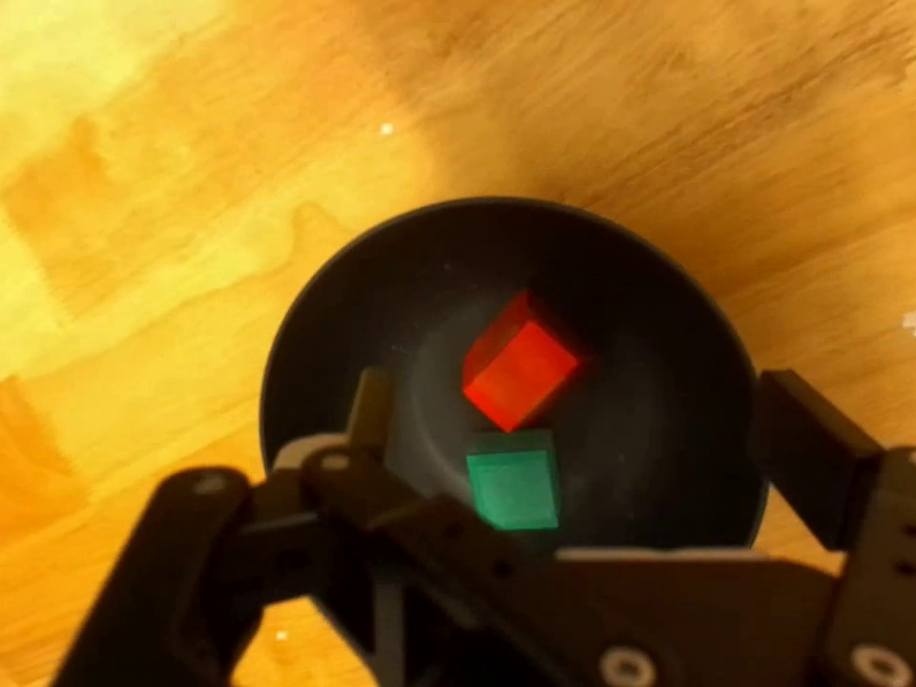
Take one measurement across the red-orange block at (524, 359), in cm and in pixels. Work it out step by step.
Physical size: about 3.9 cm
Opposite edges: (478, 409), (551, 330)
Size in the image = sqrt((551 - 478)^2 + (409 - 330)^2) = 108 px
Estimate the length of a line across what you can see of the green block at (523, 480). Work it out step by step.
Physical size: about 3.4 cm
Opposite edges: (468, 483), (556, 479)
Size in the image = sqrt((556 - 468)^2 + (483 - 479)^2) = 88 px
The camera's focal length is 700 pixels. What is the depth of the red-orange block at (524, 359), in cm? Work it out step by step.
Depth = focal length * physical size / size in the image = 700 * 3.9 / 108 = 25.3 cm
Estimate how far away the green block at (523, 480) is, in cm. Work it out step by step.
Depth = focal length * physical size / size in the image = 700 * 3.4 / 88 = 27.0 cm
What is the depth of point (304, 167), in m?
0.282
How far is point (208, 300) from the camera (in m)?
0.307
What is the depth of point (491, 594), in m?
0.080
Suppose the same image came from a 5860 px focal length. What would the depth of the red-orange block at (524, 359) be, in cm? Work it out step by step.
Depth = focal length * physical size / size in the image = 5860 * 3.9 / 108 = 211.6 cm
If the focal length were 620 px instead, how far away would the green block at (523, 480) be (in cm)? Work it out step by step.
Depth = focal length * physical size / size in the image = 620 * 3.4 / 88 = 24.0 cm
